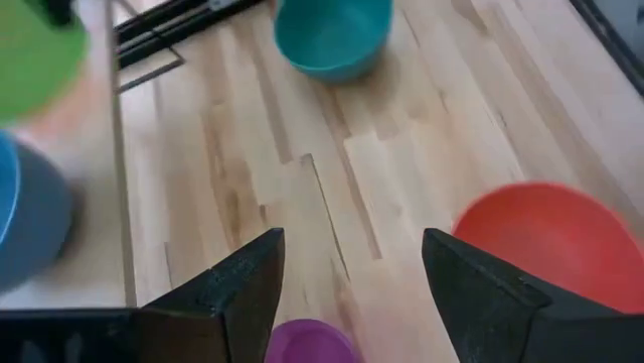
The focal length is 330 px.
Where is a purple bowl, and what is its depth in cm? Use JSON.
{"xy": [307, 341], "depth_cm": 36.5}
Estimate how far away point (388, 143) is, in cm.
40.4
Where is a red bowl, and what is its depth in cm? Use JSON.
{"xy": [535, 223], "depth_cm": 32.6}
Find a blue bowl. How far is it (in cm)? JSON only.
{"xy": [332, 31], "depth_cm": 45.1}
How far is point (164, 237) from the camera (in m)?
0.447
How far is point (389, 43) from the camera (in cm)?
44.1
